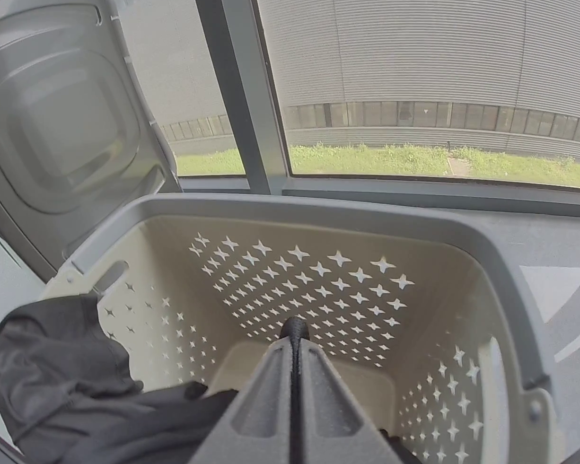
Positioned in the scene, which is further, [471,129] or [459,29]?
[471,129]

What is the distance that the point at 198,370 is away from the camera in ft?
1.336

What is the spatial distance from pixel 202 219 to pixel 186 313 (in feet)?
0.599

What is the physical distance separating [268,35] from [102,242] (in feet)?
2.008

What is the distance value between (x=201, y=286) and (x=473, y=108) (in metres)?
0.748

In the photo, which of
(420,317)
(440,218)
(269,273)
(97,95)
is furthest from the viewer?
(97,95)

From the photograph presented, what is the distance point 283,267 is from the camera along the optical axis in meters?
0.280

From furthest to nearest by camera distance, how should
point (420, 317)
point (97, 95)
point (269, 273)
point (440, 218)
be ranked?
point (97, 95), point (269, 273), point (420, 317), point (440, 218)

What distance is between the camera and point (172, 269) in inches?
12.83

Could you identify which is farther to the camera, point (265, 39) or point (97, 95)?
point (265, 39)

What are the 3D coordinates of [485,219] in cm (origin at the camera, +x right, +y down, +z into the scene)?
(58.6, -2.9, 62.0)

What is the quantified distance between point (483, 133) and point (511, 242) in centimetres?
31.3

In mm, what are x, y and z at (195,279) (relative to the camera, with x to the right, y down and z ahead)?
(-141, 73, 353)

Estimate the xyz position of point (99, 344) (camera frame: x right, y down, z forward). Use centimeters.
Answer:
(-20.0, 12.2, 20.9)

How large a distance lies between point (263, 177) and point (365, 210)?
1.832ft

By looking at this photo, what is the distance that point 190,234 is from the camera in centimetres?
29.9

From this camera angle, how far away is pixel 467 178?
25.40 inches

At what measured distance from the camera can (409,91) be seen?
1.738 feet

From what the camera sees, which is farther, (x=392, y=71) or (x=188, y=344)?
(x=392, y=71)

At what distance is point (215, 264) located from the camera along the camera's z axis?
0.327m

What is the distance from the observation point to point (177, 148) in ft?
2.791

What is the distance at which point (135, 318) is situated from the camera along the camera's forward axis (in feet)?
0.941

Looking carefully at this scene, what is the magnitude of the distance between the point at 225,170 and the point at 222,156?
56 mm
